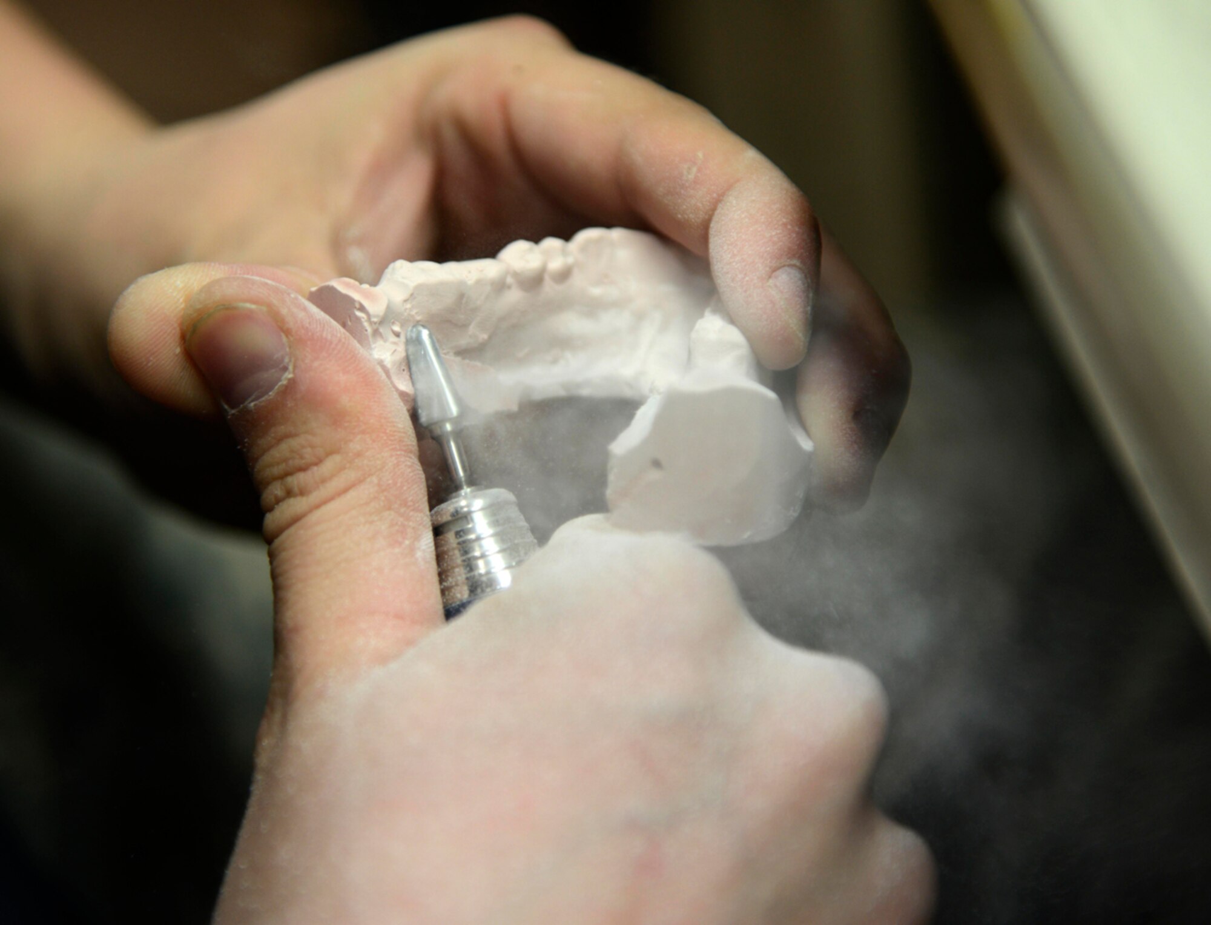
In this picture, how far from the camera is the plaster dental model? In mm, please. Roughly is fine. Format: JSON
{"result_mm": 170}
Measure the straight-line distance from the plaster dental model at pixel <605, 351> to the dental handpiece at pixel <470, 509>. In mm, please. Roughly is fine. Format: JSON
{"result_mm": 38}
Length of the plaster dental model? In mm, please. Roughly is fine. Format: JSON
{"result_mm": 68}
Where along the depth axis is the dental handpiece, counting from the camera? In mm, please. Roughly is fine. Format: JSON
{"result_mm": 144}
